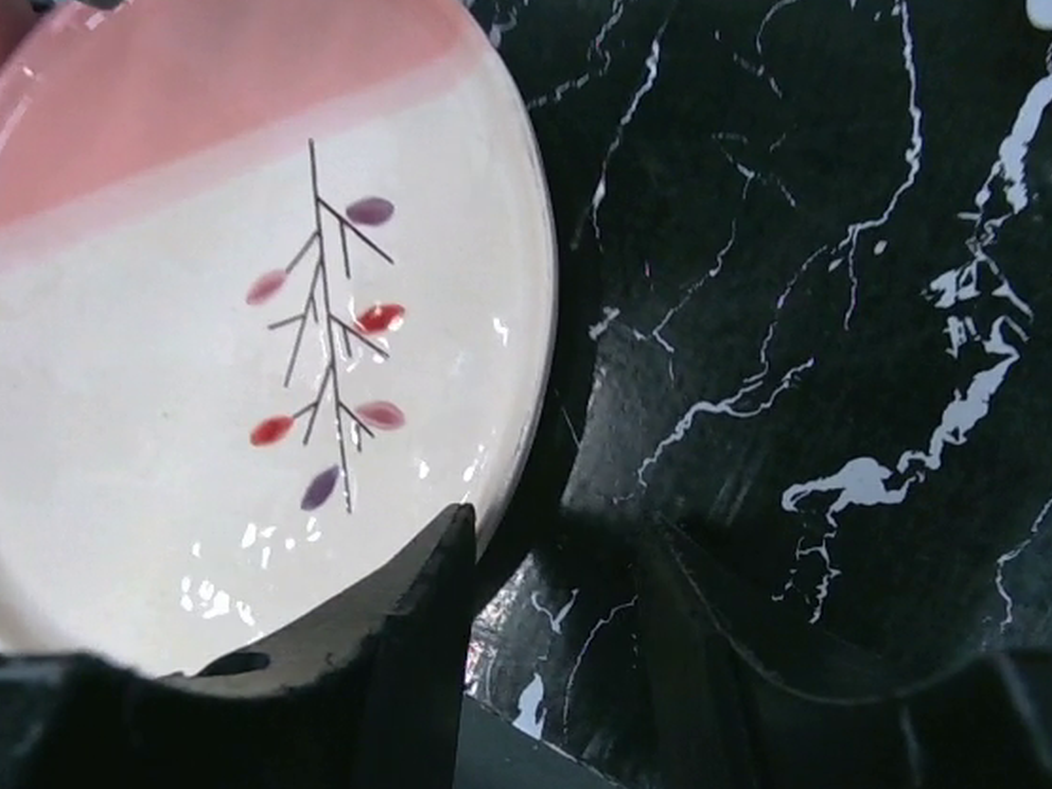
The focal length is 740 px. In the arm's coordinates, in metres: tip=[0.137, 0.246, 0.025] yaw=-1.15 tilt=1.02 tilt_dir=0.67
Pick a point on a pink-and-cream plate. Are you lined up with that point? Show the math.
Pink-and-cream plate: at (250, 241)
Where the gripper would land if it went straight down: (575, 528)
Offset right in the image ≈ -0.084 m
Offset up in the image ≈ 0.073 m
Image right, in the arm's axes = (cos(yaw), sin(yaw)) = (cos(-1.15), sin(-1.15)) = (0.408, -0.913)
Image up, in the arm's axes = (-sin(yaw), cos(yaw)) = (0.913, 0.408)
Move = offset right · image right + offset up · image up = -0.084 · (0.408, -0.913) + 0.073 · (0.913, 0.408) = (0.032, 0.106) m
New position = tip + move = (0.137, 0.246) + (0.032, 0.106) = (0.169, 0.352) m
Length of the move = √(0.032² + 0.106²) = 0.111 m
Lined up (within 0.02 m)? 0.111 ≥ 0.02, so no
